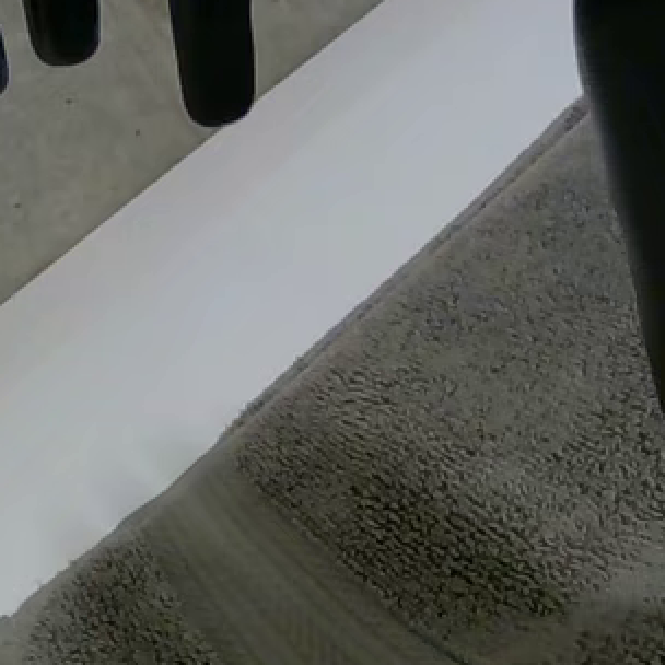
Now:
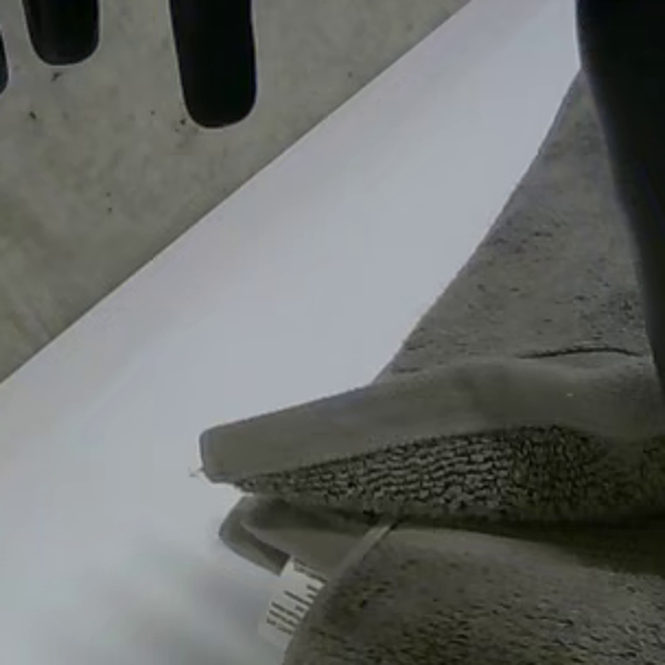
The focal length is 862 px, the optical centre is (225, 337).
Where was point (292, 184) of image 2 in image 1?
out of view
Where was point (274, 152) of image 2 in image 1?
out of view
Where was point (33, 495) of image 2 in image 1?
[220, 261]
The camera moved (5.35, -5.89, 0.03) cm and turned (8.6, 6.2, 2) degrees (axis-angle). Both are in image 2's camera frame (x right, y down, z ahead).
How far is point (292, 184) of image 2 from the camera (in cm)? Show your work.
In image 1: out of view, so can't triangulate
Estimated depth ≈ 71.5 cm
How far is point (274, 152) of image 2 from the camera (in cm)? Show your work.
In image 1: out of view, so can't triangulate
Estimated depth ≈ 79.5 cm
